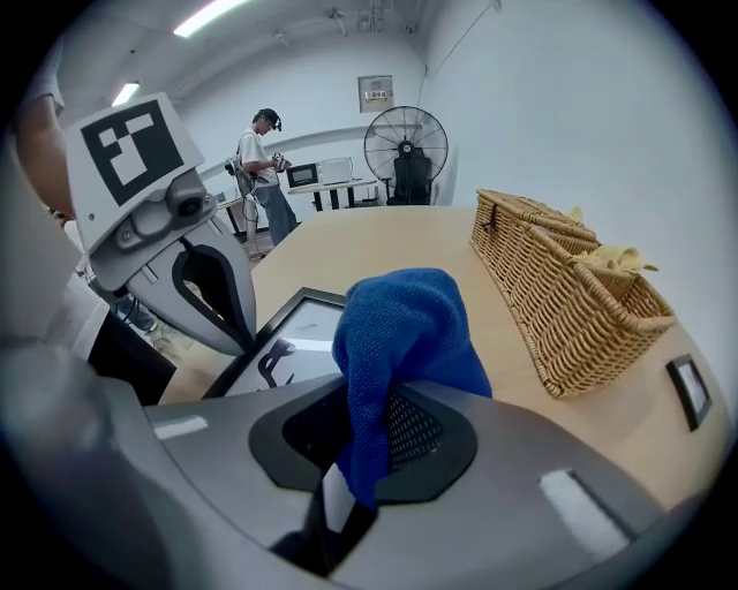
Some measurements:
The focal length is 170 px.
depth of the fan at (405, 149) I'd say 1487 mm.
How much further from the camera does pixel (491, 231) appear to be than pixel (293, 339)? Just about 70 mm.
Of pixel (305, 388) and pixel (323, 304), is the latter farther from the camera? Yep.
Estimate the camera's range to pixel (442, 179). It's about 1779 mm away.
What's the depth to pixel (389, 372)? About 86 mm from the camera.
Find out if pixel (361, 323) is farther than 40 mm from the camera Yep.
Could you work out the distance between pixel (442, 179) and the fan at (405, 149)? The distance is about 588 mm.
